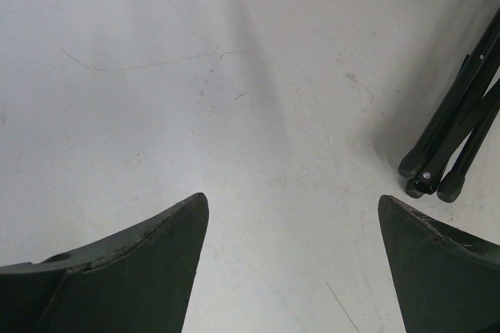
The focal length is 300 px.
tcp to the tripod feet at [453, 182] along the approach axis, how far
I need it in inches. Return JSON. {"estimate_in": 2.8}
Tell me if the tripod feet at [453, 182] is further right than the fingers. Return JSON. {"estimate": true}
